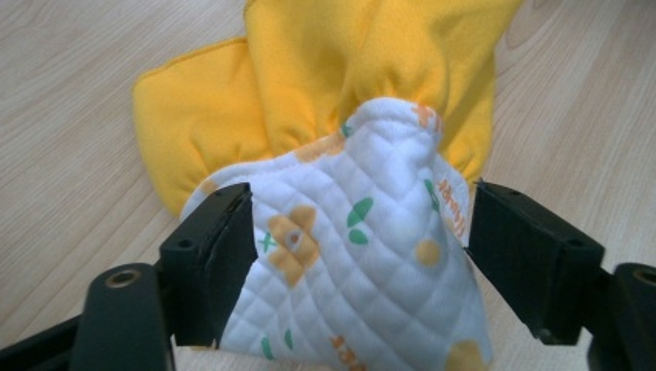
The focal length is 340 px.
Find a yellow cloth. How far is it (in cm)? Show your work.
Position in the image: (245, 99)
Edge pixels: (134, 116), (492, 76)
Apparent span = sqrt((492 - 134)**2 + (116 - 76)**2) = 360 px
Actual span ~ 16.2 cm
Depth = focal length * actual span / apparent span = 340 * 16.2 / 360 = 15.3 cm
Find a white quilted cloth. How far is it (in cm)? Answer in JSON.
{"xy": [361, 297], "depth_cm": 9.6}
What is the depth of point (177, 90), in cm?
15.7
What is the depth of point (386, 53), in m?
0.094
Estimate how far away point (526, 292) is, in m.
0.078
